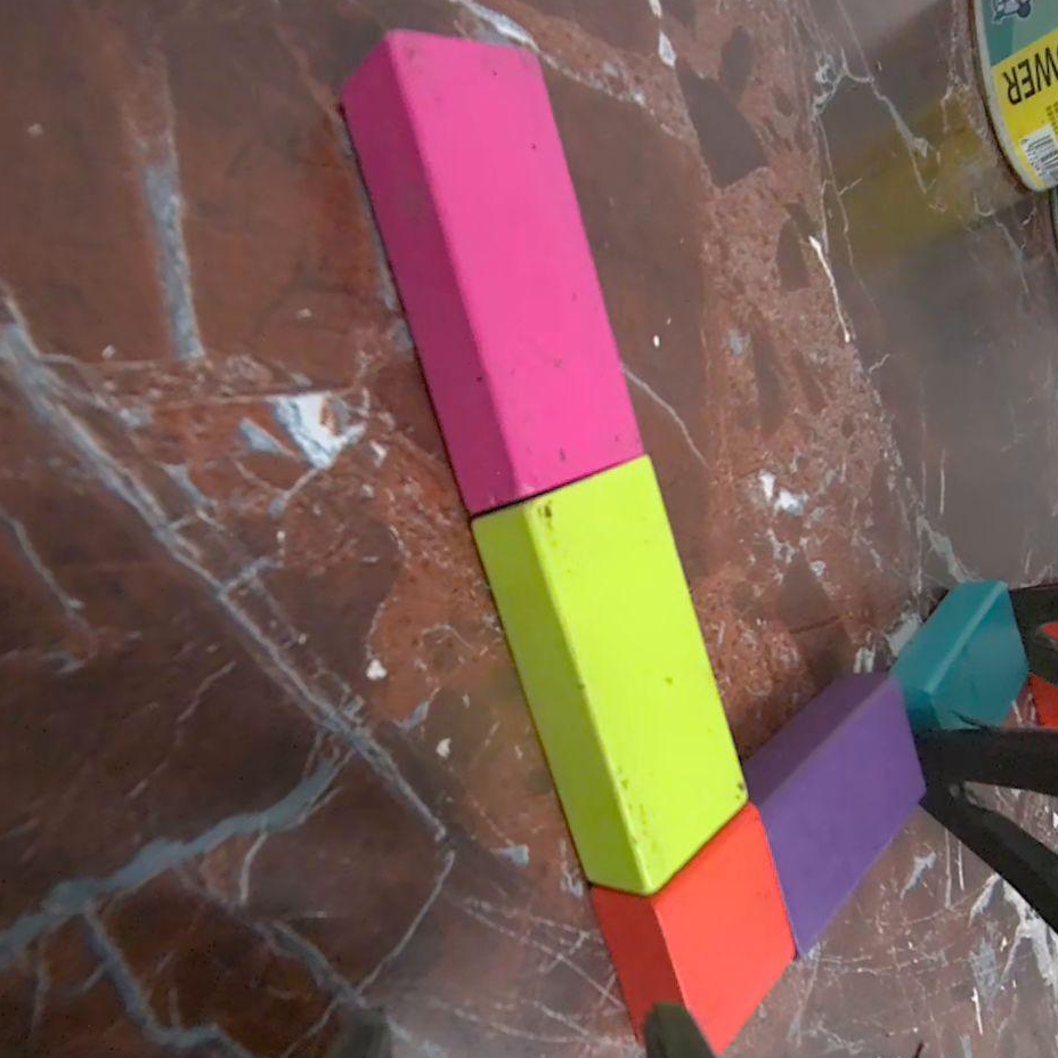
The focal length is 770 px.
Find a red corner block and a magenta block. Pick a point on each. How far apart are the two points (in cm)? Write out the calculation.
Red corner block: at (697, 940), depth ~ 12.3 cm
Magenta block: at (446, 104), depth ~ 10.5 cm
Difference in the image plane ~ 12.1 cm
Depth difference = 12.3 - 10.5 = 1.8 cm
Distance = sqrt(difference in the image plane**2 + depth difference**2) = sqrt(12.1**2 + 1.8**2) = 12.2 cm
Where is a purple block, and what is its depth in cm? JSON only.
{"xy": [833, 778], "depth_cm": 15.3}
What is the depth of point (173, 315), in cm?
9.5
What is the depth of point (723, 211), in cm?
17.1
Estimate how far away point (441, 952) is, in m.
0.111
